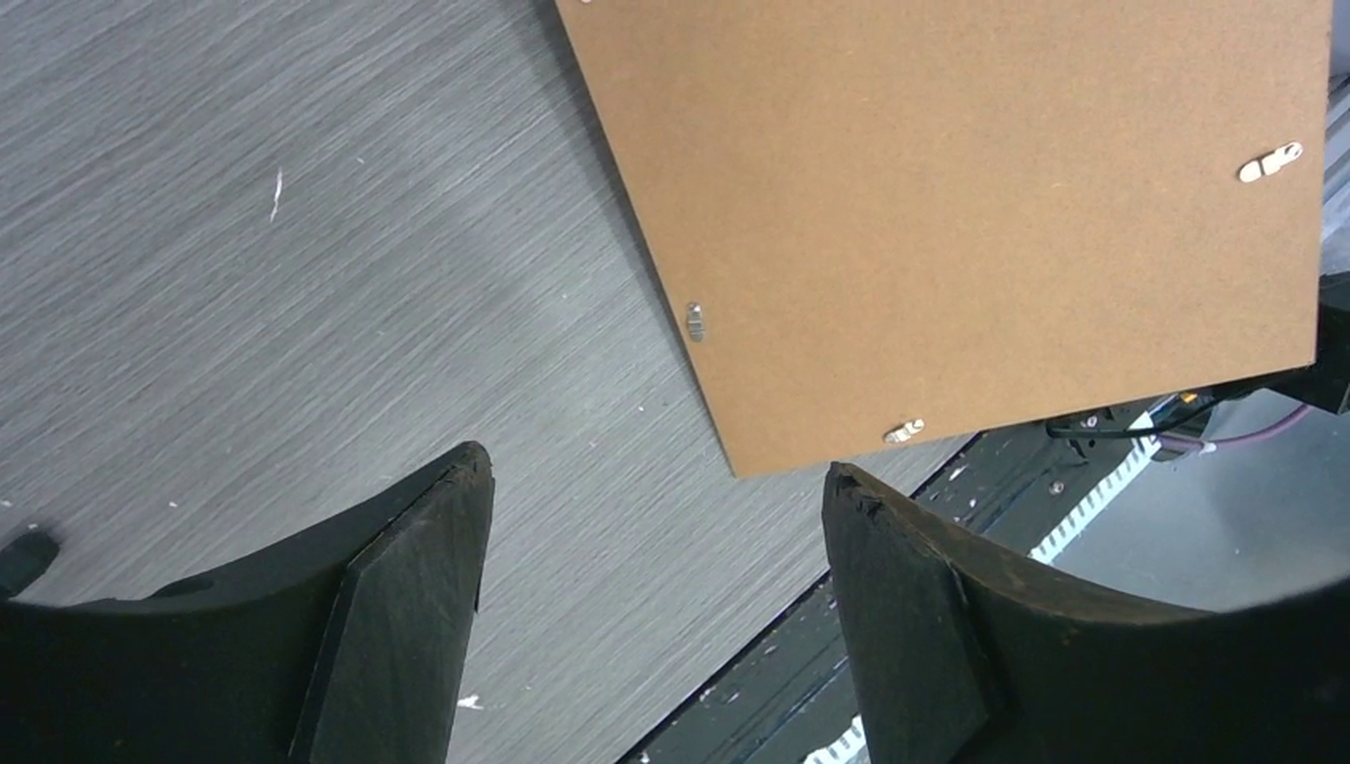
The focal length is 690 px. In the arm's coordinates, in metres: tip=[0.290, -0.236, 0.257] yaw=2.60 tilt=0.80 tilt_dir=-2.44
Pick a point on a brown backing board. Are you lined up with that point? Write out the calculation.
Brown backing board: pixel (963, 234)
Where the gripper would land if lowered straight down: (527, 366)
Error right in the image ≈ 0.196 m
Error up in the image ≈ 0.068 m
Image right, in the arm's axes = (cos(yaw), sin(yaw)) = (cos(2.60), sin(2.60)) = (-0.857, 0.516)
Image up, in the arm's axes = (-sin(yaw), cos(yaw)) = (-0.516, -0.857)
Move = error right × image right + error up × image up = 0.196 × (-0.857, 0.516) + 0.068 × (-0.516, -0.857) = (-0.203, 0.043) m
Target = tip + move = (0.290, -0.236) + (-0.203, 0.043) = (0.087, -0.193) m
Distance to move = √((-0.203)² + 0.043²) = 0.208 m
Lined up (within 0.02 m)? 0.208 ≥ 0.02, so no
